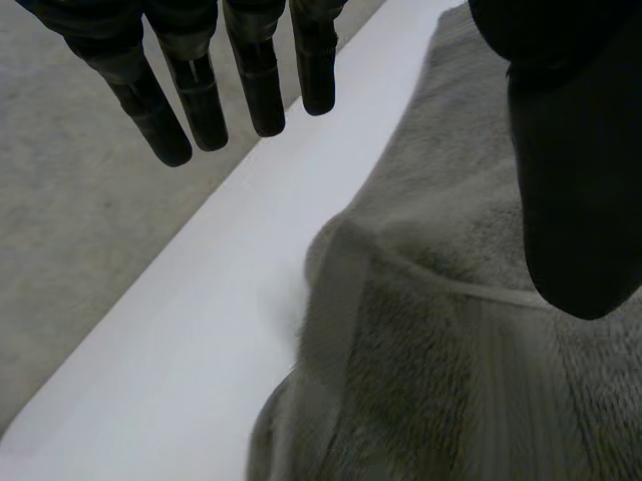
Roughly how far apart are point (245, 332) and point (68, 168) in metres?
0.380

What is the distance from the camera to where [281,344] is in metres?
0.275

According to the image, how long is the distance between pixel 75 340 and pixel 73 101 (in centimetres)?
33.1

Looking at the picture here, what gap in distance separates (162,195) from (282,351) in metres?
0.404

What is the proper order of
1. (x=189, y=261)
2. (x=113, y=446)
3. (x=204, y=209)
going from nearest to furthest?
(x=113, y=446) < (x=189, y=261) < (x=204, y=209)

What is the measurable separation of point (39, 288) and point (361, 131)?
0.474 meters

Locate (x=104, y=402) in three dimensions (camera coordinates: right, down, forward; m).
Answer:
(-0.217, 0.159, 0.391)

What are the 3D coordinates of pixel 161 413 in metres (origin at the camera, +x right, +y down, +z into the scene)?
(-0.129, 0.137, 0.315)

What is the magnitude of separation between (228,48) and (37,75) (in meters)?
0.249

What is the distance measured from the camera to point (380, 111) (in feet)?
1.439

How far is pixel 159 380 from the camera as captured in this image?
1.150ft

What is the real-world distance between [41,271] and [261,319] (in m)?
0.393

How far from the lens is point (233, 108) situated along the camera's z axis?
1.999 feet

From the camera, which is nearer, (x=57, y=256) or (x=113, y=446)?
(x=113, y=446)

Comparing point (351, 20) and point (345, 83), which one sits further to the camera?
point (351, 20)

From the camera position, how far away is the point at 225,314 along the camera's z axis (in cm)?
35.3

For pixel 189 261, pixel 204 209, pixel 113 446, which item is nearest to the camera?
pixel 113 446

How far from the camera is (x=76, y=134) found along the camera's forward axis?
512 millimetres

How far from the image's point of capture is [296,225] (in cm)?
37.5

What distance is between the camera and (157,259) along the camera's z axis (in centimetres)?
58.4

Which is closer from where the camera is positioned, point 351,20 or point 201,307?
point 201,307

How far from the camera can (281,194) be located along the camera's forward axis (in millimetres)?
445

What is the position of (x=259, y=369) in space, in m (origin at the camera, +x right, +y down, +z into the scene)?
(-0.044, 0.088, 0.274)
